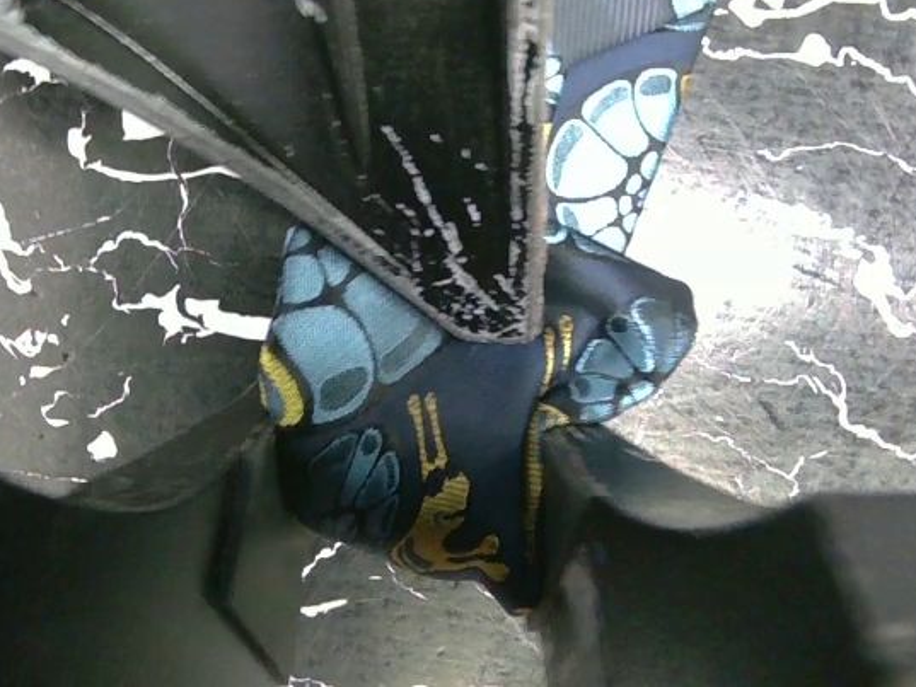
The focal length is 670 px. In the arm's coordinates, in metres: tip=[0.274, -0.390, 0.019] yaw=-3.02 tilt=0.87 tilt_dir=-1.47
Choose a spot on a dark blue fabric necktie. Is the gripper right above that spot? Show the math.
Dark blue fabric necktie: pixel (440, 432)
Where the gripper would land: (417, 370)
Offset right in the picture ≈ 0.003 m
Offset up in the picture ≈ -0.004 m
Picture right, in the arm's axes = (cos(yaw), sin(yaw)) = (cos(-3.02), sin(-3.02)) = (-0.993, -0.121)
Picture up, in the arm's axes = (-sin(yaw), cos(yaw)) = (0.121, -0.993)
Move = offset right × picture right + offset up × picture up = 0.003 × (-0.993, -0.121) + (-0.004) × (0.121, -0.993) = (-0.003, 0.004) m
Goal = tip + move = (0.274, -0.390) + (-0.003, 0.004) = (0.271, -0.386) m
Length of the move = √((-0.003)² + 0.004²) = 0.005 m
Lined up (within 0.02 m)? 0.005 < 0.02, so yes
